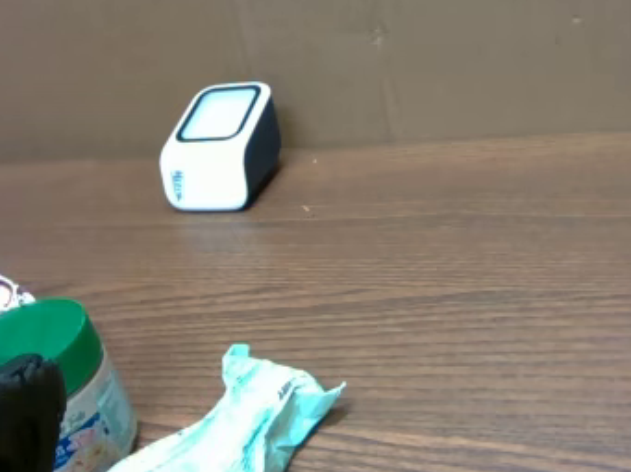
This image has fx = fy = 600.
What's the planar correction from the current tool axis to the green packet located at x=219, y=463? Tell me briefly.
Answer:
Shift it 0.072 m to the left and 0.168 m down.
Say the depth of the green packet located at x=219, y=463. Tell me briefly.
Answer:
Around 0.276 m.
